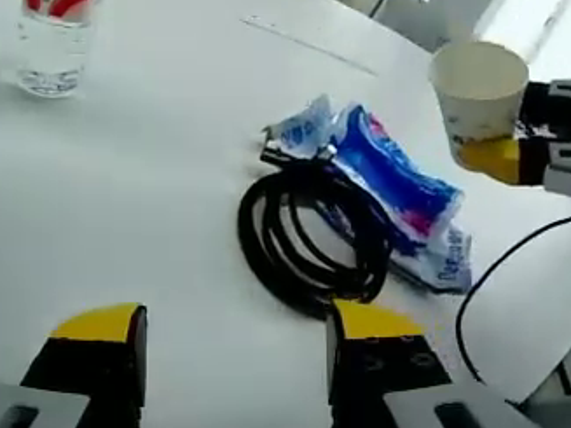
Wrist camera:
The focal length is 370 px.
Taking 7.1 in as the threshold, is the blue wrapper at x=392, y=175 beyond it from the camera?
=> yes
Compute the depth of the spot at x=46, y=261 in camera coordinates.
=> around 0.151 m
